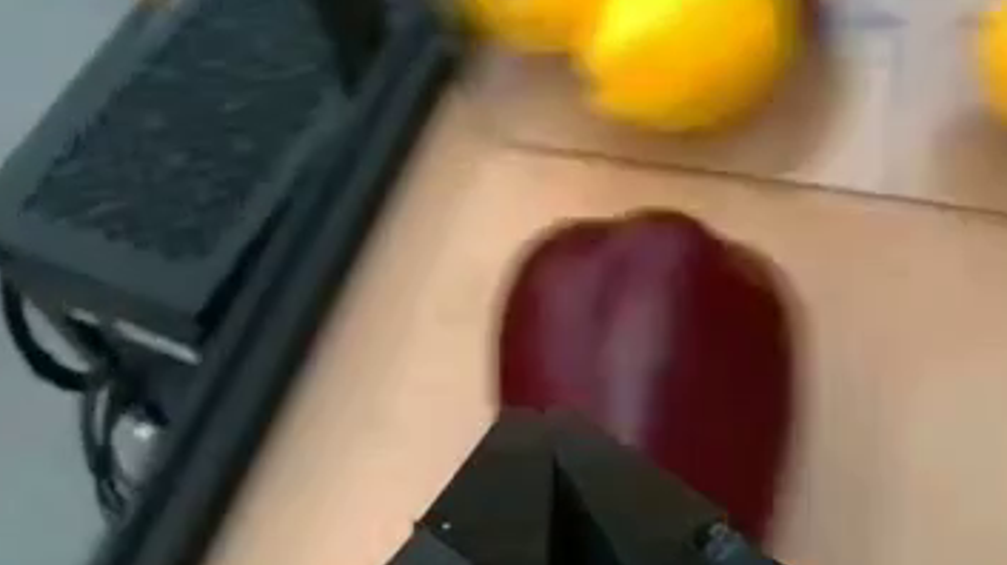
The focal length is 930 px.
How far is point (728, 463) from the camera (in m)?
0.187
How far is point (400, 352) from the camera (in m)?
0.267
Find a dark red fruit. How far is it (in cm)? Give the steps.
Pixel: (651, 355)
Edges: (520, 273), (791, 413)
Size in pixels = sqrt((791 - 520)**2 + (413 - 273)**2) = 305 px
True size ~ 6.5 cm
Distance from the camera = focal length * true size / size in pixels = 930 * 6.5 / 305 = 19.8 cm
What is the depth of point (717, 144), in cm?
29.5
